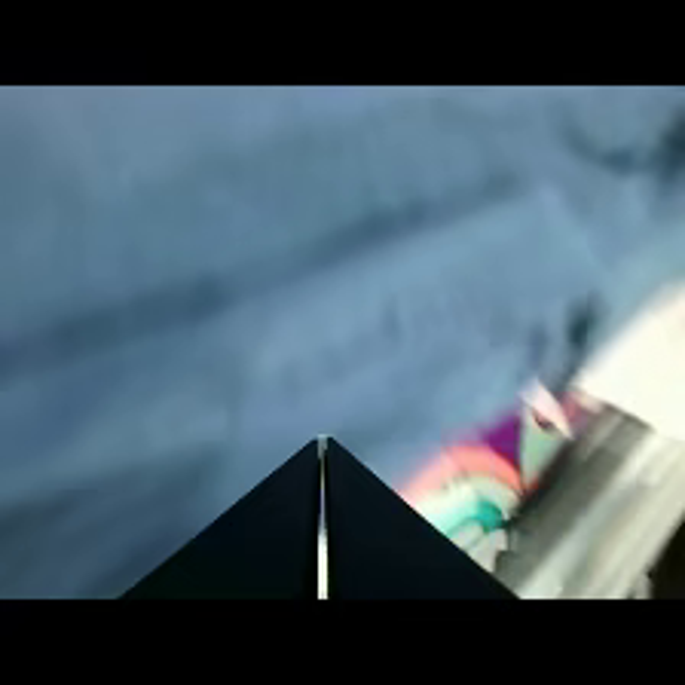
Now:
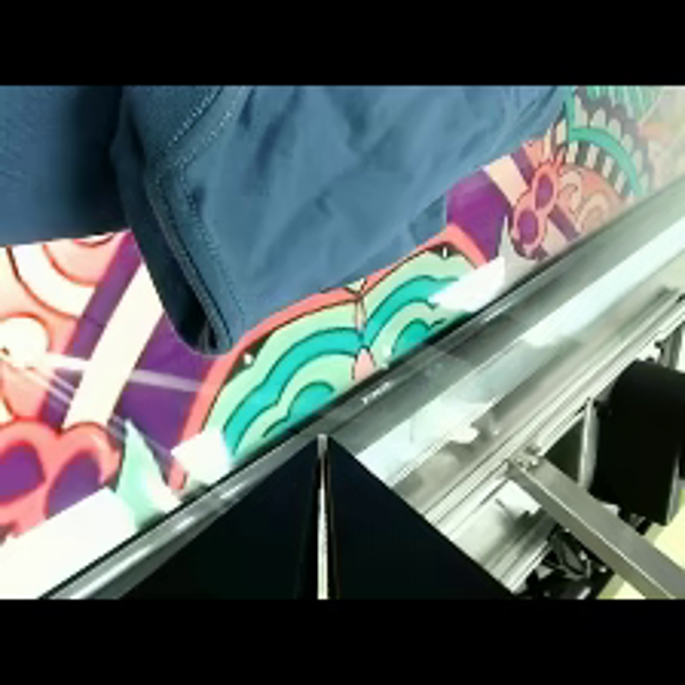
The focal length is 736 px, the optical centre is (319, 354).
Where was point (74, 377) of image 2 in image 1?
out of view
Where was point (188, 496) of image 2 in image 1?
out of view
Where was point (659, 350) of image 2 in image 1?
out of view
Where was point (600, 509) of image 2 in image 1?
out of view
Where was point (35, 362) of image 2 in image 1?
out of view
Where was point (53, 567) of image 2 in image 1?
out of view
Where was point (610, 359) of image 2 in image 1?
[664, 502]
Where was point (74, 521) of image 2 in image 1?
out of view
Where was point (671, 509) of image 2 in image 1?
out of view
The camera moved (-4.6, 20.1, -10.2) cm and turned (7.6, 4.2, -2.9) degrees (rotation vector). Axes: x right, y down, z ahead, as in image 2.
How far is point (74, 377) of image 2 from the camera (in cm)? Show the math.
Match in image 1: out of view, so can't triangulate
Depth ≈ 29.7 cm
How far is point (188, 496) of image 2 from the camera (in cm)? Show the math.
Match in image 1: out of view, so can't triangulate
Depth ≈ 36.4 cm
